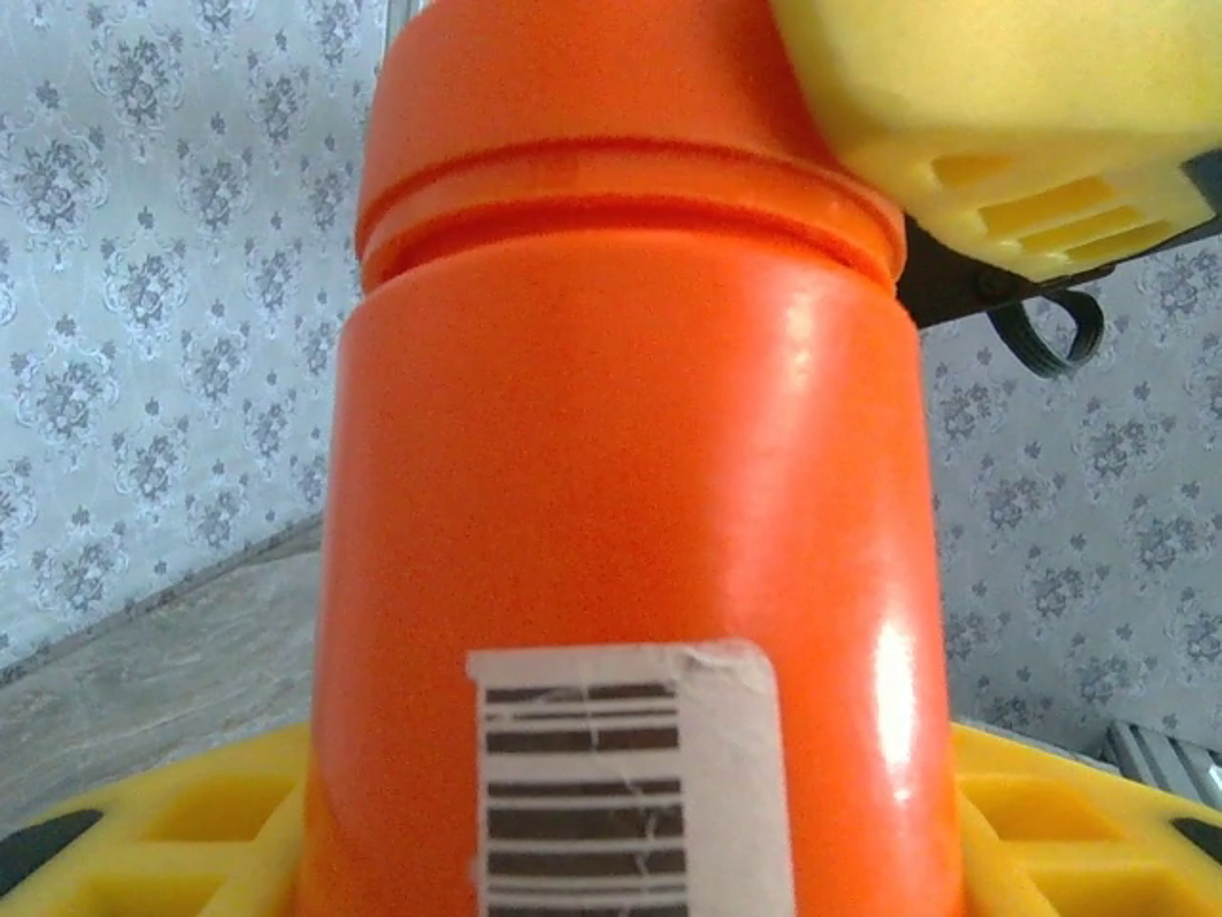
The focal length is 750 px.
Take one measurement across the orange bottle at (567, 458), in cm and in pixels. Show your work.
True size ≈ 5.2 cm
Edges: (333, 458), (925, 458)
Size in pixels = 925 - 333 = 592 px
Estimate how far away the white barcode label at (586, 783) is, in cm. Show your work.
True size ≈ 2.1 cm
Edges: (479, 787), (783, 778)
Size in pixels = √((783 - 479)² + (787 - 778)²) = 304 px
Distance = focal length · true size / size in pixels = 750 · 2.1 / 304 = 5.2 cm
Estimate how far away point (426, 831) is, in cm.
5.3
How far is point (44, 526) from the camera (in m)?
0.478
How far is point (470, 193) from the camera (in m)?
0.060
